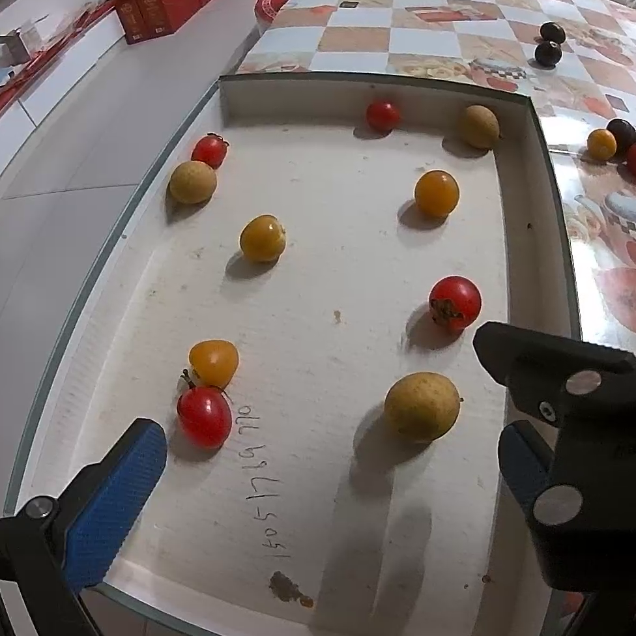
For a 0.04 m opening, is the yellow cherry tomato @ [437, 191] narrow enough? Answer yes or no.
Yes
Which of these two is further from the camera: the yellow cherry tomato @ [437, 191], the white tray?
The yellow cherry tomato
